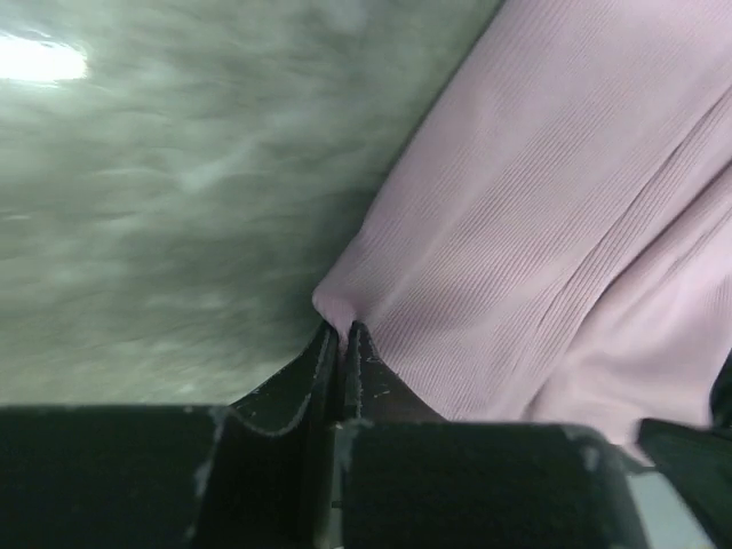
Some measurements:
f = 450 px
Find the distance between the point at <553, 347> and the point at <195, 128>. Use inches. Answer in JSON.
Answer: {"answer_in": 6.1}
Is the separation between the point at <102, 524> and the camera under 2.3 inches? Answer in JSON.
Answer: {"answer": true}
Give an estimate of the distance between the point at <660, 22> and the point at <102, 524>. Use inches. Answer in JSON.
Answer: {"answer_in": 6.5}
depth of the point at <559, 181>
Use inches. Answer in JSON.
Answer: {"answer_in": 5.7}
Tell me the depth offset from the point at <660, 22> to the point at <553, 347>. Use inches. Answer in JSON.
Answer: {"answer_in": 2.2}
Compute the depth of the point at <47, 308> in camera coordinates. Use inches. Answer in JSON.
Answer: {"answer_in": 4.7}
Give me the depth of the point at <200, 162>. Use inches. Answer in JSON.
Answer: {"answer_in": 4.3}
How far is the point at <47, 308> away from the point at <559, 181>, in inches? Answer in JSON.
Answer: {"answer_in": 6.2}
